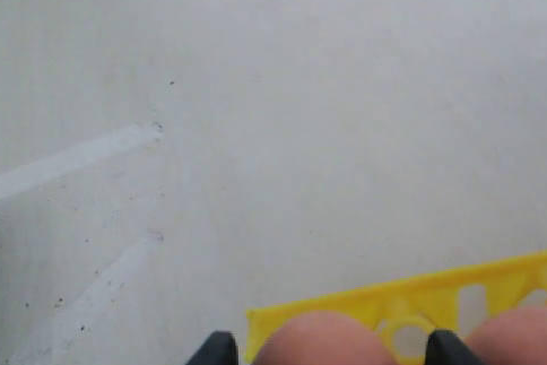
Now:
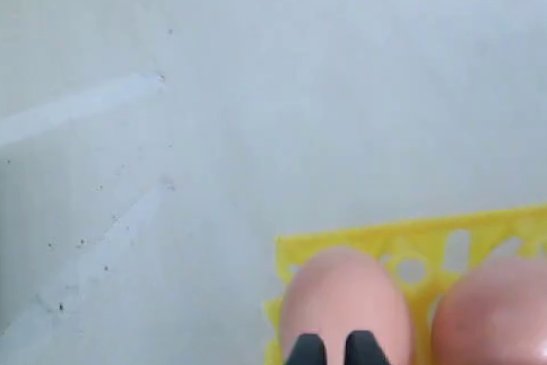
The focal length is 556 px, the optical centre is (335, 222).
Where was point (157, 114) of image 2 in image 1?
[152, 164]
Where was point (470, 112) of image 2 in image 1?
[488, 147]
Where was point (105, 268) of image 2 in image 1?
[81, 329]
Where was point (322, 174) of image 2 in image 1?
[323, 219]
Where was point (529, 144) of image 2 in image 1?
out of view
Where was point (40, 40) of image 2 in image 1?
[43, 97]
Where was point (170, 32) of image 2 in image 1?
[172, 82]
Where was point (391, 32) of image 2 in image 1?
[400, 70]
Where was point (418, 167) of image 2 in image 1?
[430, 209]
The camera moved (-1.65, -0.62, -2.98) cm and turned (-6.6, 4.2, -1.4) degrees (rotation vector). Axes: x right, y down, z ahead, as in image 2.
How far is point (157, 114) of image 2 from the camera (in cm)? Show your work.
In image 1: (152, 164)
Lens distortion: small
With the camera's turn undone = (152, 164) rotated by (6.6, -4.2, 1.4) degrees = (104, 90)
Shift in x = 104 - 157 = -53 px
Pixels from centre = 104 - 335 = -231 px
Depth = (focal length * move right - pixels from centre * move ahead) / shift = (556 * (-1.65) - (-231) * (-2.98)) / (-53) = (-917.4 - 688.38) / (-53) = -1605.78 / (-53) = 30.3 cm
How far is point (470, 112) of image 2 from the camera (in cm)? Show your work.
In image 1: (488, 147)
Lens distortion: small
With the camera's turn undone = (488, 147) rotated by (6.6, -4.2, 1.4) degrees = (450, 86)
Shift in y = 86 - 112 = -26 px
Pixels from centre = 86 - 222 = -136 px
Depth = (focal length * move down - pixels from centre * move ahead) / shift = (556 * (-0.62) - (-136) * (-2.98)) / (-26) = (-344.72 - 405.28) / (-26) = -750 / (-26) = 28.8 cm
